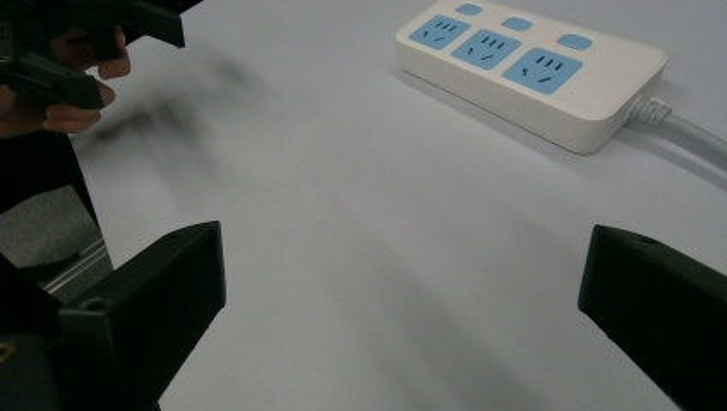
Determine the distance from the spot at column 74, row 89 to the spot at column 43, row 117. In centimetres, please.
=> ~12.7 centimetres
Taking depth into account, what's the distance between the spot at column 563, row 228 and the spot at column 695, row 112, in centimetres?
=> ~10.8 centimetres
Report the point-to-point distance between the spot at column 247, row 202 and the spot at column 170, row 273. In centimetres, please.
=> ~20.3 centimetres
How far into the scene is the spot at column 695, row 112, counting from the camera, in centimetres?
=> ~21.1 centimetres
